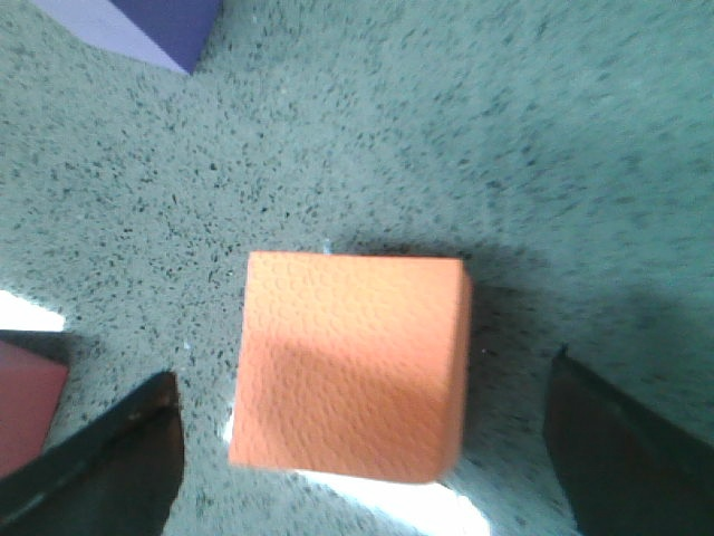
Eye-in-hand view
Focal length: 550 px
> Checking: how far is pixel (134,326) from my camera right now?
About 23.2 centimeters
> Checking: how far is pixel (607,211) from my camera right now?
About 19.4 centimeters
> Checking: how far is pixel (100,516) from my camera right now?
About 8.2 centimeters
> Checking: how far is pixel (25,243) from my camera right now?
About 25.1 centimeters
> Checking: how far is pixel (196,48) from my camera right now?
About 24.0 centimeters
